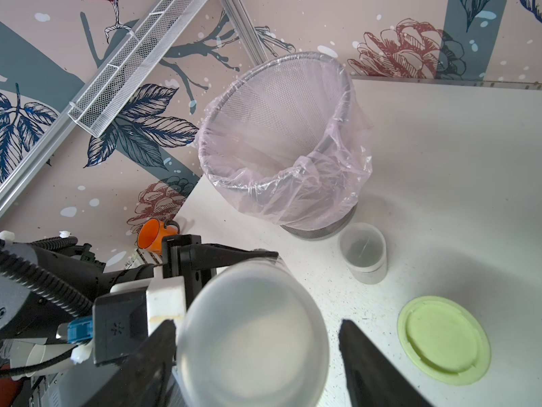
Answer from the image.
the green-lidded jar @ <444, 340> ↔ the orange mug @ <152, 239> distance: 0.656 metres
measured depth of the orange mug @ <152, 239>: 0.642 metres
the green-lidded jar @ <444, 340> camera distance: 0.265 metres
